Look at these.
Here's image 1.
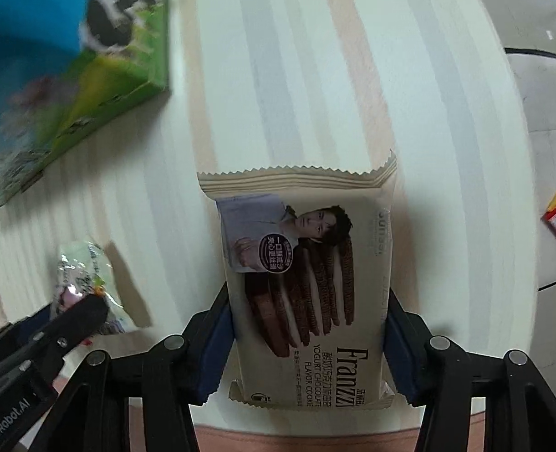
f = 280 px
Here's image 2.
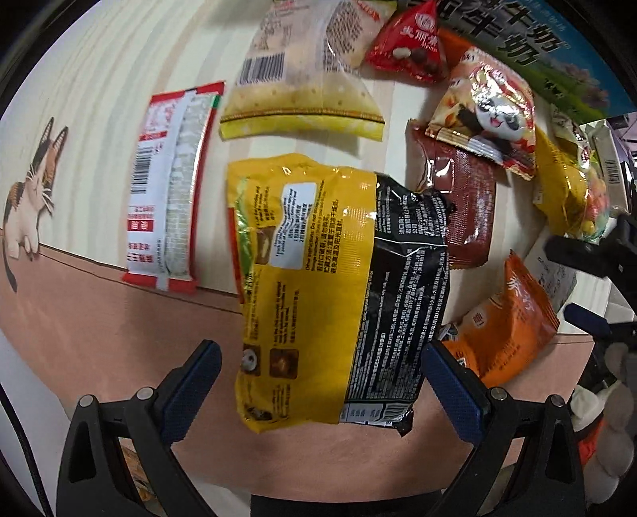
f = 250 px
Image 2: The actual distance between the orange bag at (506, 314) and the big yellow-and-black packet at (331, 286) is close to 10.2 centimetres.
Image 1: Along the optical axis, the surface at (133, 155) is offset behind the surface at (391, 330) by 8.7 centimetres.
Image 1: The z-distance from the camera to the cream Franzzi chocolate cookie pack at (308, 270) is 8.8 centimetres.
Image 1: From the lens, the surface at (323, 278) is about 8.8 centimetres away.
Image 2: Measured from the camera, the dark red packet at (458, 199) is 12.3 centimetres away.
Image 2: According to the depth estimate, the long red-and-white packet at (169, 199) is 12.8 centimetres from the camera.
